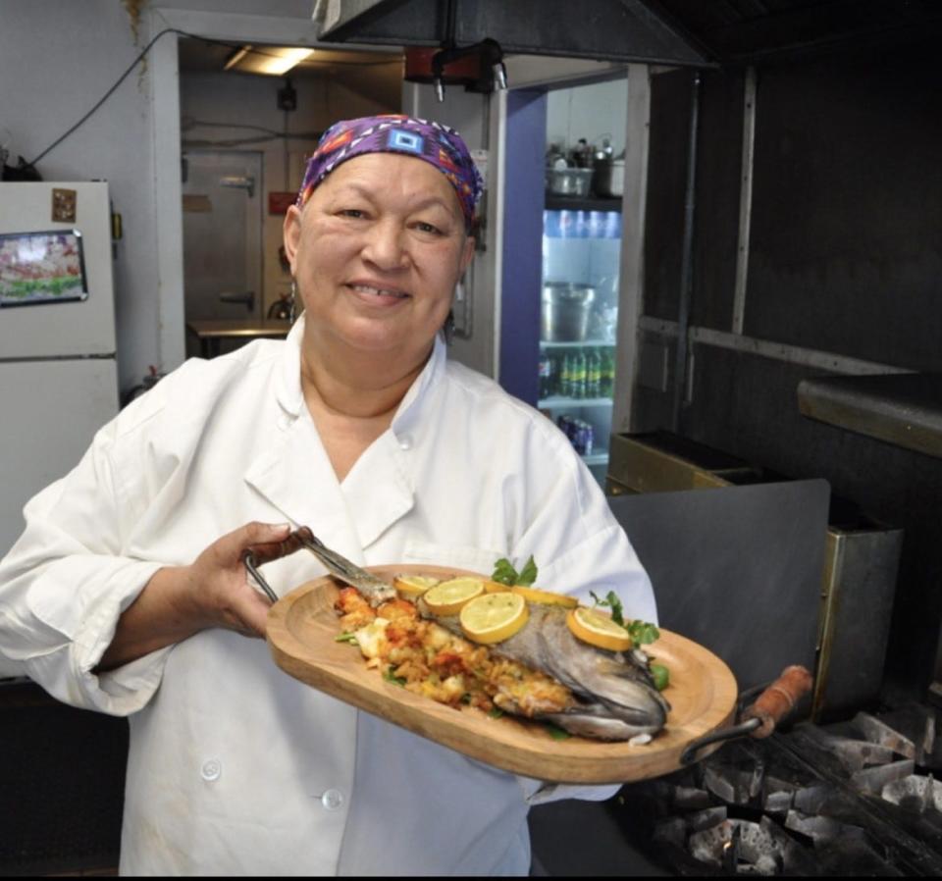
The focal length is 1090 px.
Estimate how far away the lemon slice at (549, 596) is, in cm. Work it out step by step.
Endpoints: (511, 589), (578, 601)
True span ≈ 8.4 cm
Span in pixels = √((578 - 511)² + (601 - 589)²) = 68 px
Distance = focal length · true span / span in pixels = 1090 · 8.4 / 68 = 134.6 cm
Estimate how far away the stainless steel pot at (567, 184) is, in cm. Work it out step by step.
Endpoints: (547, 181), (591, 181)
True span ≈ 21.6 cm
Span in pixels = 591 - 547 = 44 px
Distance = focal length · true span / span in pixels = 1090 · 21.6 / 44 = 535.1 cm
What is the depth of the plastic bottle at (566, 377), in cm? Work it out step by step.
Endpoints: (568, 353), (564, 396)
True span ≈ 22.0 cm
Span in pixels = √((568 - 564)² + (396 - 353)²) = 43 px
Distance = focal length · true span / span in pixels = 1090 · 22.0 / 43 = 557.7 cm
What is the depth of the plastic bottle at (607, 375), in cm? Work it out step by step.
Endpoints: (608, 347), (606, 397)
True span ≈ 26.2 cm
Span in pixels = √((608 - 606)² + (397 - 347)²) = 50 px
Distance = focal length · true span / span in pixels = 1090 · 26.2 / 50 = 571.2 cm
